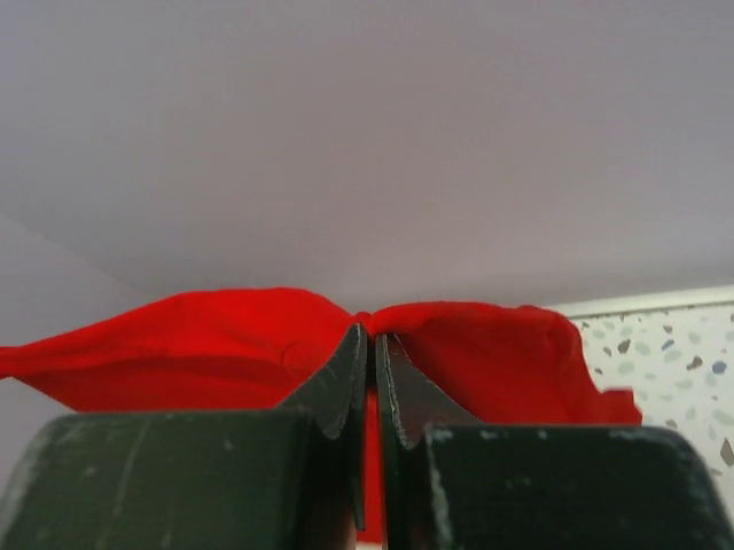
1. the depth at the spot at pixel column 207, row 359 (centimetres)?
22.3 cm
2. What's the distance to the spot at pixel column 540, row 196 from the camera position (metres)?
0.463 m
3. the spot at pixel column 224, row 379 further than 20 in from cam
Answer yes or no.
no
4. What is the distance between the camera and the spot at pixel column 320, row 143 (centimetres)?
45.2 cm
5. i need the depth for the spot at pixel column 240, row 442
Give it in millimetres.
32 mm
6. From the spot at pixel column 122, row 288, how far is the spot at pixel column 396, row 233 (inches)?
22.4 in
